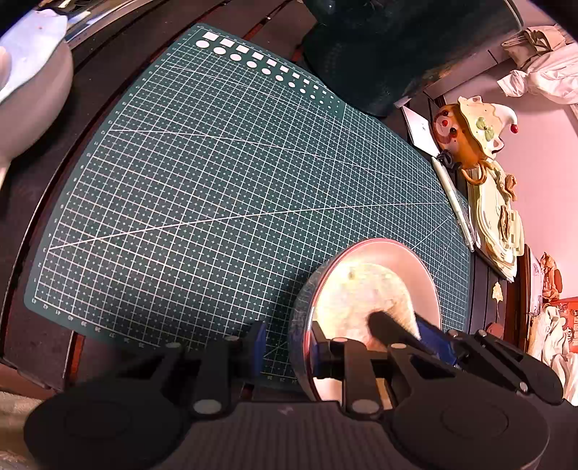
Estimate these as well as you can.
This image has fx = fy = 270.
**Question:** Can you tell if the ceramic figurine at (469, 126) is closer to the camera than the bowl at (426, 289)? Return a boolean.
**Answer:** False

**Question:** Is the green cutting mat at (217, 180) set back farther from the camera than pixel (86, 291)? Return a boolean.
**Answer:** True

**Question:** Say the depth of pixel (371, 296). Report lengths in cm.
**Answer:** 15.4 centimetres

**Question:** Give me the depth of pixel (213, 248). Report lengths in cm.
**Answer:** 17.1 centimetres

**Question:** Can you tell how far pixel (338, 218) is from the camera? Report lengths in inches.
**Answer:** 8.7 inches

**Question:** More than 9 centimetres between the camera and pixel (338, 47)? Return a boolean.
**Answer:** True

